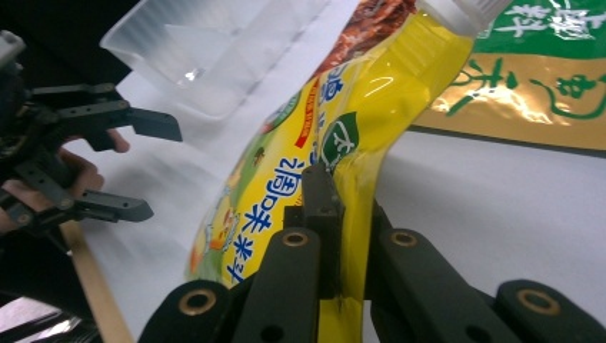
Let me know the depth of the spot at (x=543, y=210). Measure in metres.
0.144
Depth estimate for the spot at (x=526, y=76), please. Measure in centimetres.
17.5
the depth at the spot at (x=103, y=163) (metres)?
0.368
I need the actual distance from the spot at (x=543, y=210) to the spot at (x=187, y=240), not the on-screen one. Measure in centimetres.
22.4
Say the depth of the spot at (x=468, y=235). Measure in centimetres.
15.3
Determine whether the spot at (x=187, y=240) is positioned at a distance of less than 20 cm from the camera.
no
